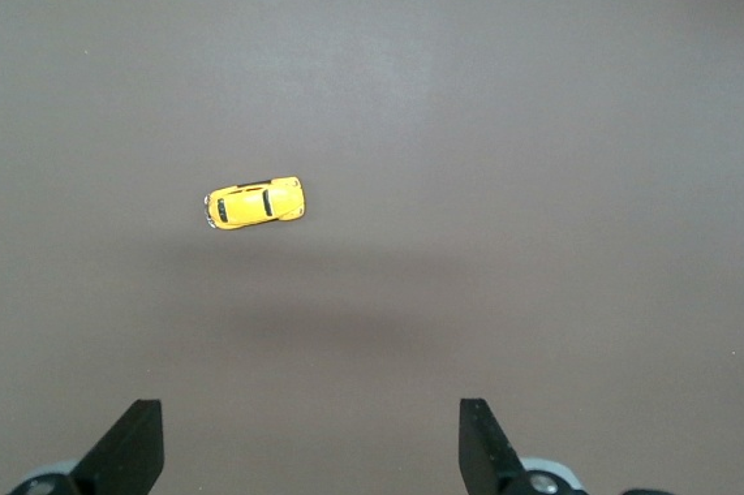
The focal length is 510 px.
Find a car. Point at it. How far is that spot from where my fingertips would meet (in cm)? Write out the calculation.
Where the fingertips would meet: at (312, 407), depth ≈ 16.4 cm
Car: at (253, 202), depth ≈ 53.8 cm
Ahead = object depth - fingertip depth = 53.8 - 16.4 = 37.4 cm
Right of the fingertips ≈ -8.6 cm
Down from the fingertips ≈ -7.7 cm
Total distance = sqrt(ahead^2 + right^2 + down^2) = sqrt(37.4^2 + (-8.6)^2 + (-7.7)^2) = 39.1 cm
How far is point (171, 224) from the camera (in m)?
0.57
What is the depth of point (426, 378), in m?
0.61
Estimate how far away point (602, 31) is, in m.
0.55
